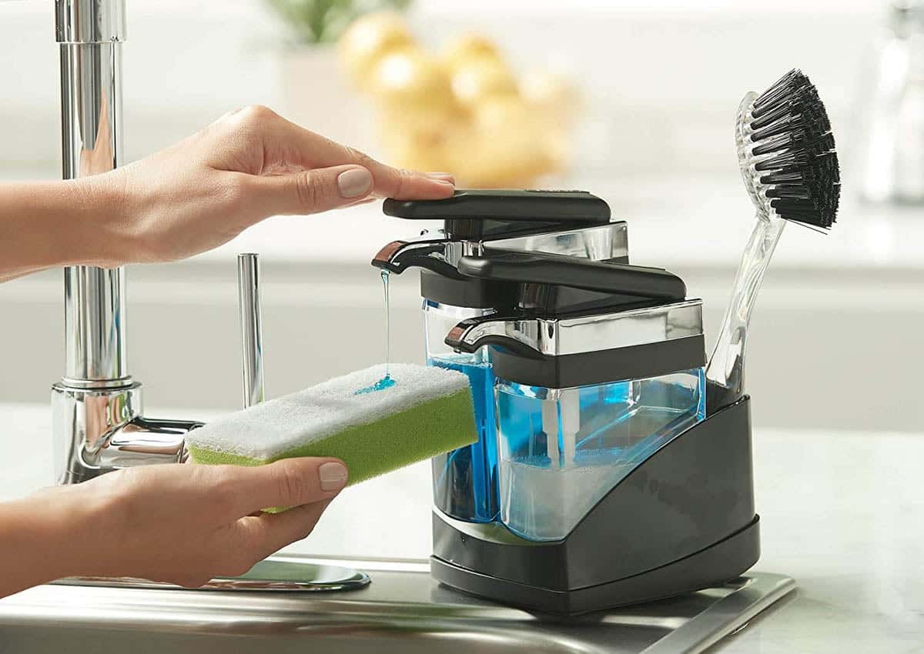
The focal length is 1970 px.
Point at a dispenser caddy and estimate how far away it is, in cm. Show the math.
Location: (576, 408)
Endpoints: (483, 190), (650, 597)
Apparent size = sqrt((650 - 483)^2 + (597 - 190)^2) = 440 px
Physical size: about 19.4 cm
Distance from the camera = focal length * physical size / apparent size = 1970 * 19.4 / 440 = 86.9 cm
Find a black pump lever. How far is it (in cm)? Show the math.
Location: (574, 275)
Endpoints: (460, 261), (685, 287)
Apparent size = sqrt((685 - 460)^2 + (287 - 261)^2) = 226 px
Physical size: about 9.8 cm
Distance from the camera = focal length * physical size / apparent size = 1970 * 9.8 / 226 = 85.4 cm
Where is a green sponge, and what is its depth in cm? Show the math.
Location: (350, 422)
Endpoints: (186, 445), (472, 408)
Apparent size = sqrt((472 - 186)^2 + (445 - 408)^2) = 288 px
Physical size: about 12.7 cm
Distance from the camera = focal length * physical size / apparent size = 1970 * 12.7 / 288 = 86.9 cm
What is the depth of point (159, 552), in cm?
84.1
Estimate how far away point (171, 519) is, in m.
0.84
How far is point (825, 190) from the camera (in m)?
0.89
